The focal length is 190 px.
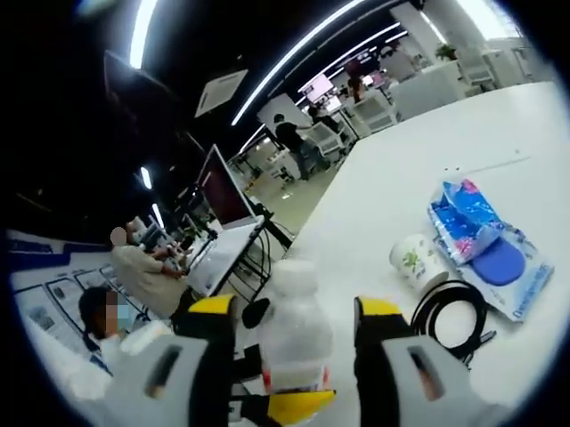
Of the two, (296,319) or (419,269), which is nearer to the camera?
(296,319)

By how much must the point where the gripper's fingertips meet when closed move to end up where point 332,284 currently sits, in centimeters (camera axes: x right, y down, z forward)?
(6.9, 8.5, 23.4)

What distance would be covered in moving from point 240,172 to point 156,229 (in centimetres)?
283.1

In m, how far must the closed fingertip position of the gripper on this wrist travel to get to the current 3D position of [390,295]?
0.203

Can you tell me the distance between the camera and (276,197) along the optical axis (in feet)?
15.449

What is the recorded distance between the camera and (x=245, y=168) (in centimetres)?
510.8

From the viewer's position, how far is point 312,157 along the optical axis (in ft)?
11.532

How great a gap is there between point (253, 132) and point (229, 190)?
551.7 cm

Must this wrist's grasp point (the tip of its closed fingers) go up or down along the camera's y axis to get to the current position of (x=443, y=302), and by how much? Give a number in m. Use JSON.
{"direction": "down", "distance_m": 0.062}

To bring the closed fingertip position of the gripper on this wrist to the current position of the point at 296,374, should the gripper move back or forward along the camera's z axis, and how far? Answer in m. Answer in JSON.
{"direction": "back", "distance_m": 0.030}

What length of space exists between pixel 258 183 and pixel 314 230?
467.3 cm

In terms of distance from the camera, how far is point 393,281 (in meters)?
0.267

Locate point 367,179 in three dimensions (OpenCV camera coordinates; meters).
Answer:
(0.252, -0.126, 0.594)

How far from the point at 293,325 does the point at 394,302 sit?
21.1cm

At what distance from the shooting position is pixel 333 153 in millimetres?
3309

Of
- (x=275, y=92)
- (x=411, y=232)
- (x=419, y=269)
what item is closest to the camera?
(x=419, y=269)

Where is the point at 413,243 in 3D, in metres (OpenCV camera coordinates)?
(0.170, 0.039, 0.223)

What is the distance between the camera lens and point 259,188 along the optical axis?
16.536 ft

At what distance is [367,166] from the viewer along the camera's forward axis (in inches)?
26.26

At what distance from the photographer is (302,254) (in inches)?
20.61

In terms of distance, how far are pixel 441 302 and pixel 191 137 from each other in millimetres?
790

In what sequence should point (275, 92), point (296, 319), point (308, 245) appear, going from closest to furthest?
point (296, 319), point (308, 245), point (275, 92)

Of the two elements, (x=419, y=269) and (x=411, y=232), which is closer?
(x=419, y=269)

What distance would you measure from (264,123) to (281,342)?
577.9 centimetres

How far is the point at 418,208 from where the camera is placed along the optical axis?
339 millimetres

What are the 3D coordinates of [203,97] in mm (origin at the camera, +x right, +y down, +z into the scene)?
(-1451, -1915, 2295)

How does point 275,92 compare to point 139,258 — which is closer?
point 139,258
